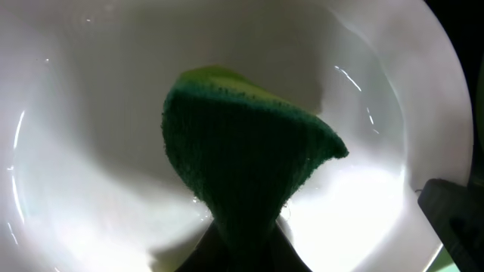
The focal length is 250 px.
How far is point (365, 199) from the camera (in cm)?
11.2
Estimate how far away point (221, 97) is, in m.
0.06
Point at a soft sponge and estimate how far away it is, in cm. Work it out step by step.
Location: (249, 143)
Endpoints: (163, 104), (286, 201)
Apparent size = sqrt((286 - 163)^2 + (201 - 104)^2) = 157 px
Real size ≈ 4.4 cm
Distance from the camera = focal length * real size / apparent size = 250 * 4.4 / 157 = 7.0 cm
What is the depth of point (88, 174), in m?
0.09
